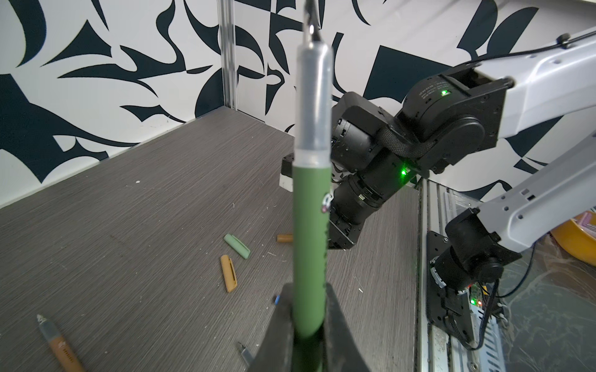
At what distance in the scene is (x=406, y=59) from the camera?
1.715 ft

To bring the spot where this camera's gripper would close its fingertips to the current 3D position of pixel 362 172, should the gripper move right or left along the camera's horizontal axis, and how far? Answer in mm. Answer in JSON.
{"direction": "right", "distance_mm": 69}

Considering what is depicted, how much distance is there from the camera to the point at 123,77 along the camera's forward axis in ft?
1.583

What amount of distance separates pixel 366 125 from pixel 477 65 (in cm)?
12.2

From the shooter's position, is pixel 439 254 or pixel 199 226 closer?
pixel 199 226

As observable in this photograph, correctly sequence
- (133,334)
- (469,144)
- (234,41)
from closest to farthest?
(469,144), (133,334), (234,41)

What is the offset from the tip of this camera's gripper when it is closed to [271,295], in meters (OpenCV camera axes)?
(-0.054, 0.129, 0.244)

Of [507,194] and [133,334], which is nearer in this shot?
[133,334]

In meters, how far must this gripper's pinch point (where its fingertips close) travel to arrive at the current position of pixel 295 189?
0.058

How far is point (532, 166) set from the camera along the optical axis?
52.9cm

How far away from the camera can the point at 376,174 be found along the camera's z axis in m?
0.239

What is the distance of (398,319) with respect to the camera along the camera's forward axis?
349mm

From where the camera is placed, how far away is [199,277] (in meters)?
0.337

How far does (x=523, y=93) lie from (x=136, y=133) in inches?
28.94

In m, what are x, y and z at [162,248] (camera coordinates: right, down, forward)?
(-0.247, 0.115, 0.359)

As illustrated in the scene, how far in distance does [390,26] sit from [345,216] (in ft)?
1.566

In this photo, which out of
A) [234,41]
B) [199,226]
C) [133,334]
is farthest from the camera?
[234,41]

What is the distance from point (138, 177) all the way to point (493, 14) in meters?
0.818

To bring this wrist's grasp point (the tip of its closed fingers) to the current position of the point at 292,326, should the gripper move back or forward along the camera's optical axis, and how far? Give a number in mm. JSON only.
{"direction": "back", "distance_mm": 22}

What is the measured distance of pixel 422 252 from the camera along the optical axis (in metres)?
0.450

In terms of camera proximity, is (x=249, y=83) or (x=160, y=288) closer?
(x=160, y=288)

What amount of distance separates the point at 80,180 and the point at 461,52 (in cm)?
86.3

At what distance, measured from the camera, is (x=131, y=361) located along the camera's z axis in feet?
0.838

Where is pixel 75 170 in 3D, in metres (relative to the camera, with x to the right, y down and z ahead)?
(-0.511, -0.015, 0.461)

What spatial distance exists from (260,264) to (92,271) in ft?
0.818

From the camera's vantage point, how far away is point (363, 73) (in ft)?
1.903

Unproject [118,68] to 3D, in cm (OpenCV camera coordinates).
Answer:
(-42.3, -23.1, 46.9)
